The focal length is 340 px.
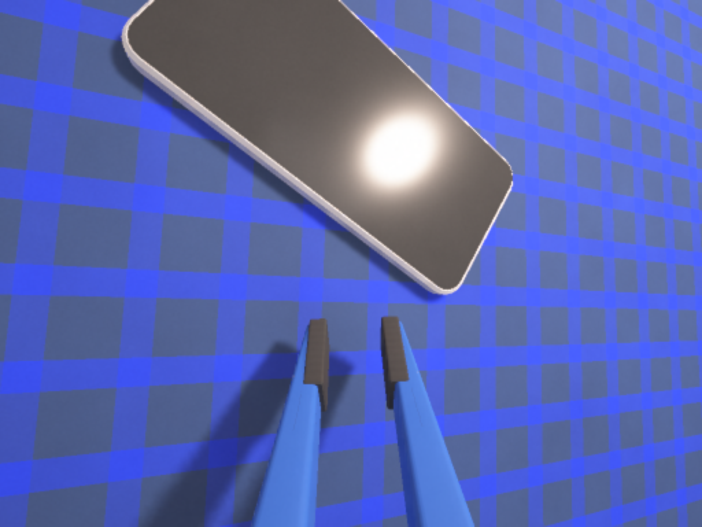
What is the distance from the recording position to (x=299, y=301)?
0.443 feet

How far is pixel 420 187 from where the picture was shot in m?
0.148

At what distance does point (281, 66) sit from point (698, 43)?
1.048 feet

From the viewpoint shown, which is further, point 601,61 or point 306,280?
point 601,61

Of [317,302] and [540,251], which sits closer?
[317,302]

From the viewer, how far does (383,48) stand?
147 millimetres

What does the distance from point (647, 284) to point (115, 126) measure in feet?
0.947

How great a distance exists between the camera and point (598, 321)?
0.634 feet

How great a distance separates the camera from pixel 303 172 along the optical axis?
0.131 metres

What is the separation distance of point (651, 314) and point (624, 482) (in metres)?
0.099

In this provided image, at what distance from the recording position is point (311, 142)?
13.3 centimetres

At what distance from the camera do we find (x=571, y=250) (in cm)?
19.0

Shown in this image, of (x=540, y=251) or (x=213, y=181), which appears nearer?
(x=213, y=181)

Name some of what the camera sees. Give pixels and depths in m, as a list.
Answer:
- phone [332,122]: 0.136 m

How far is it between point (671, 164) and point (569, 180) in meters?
0.099

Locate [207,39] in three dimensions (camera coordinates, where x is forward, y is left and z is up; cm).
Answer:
(12.2, 5.1, 8.0)

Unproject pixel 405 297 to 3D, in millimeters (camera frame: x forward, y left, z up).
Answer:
(151, -24, -15)

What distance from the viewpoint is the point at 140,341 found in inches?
4.54
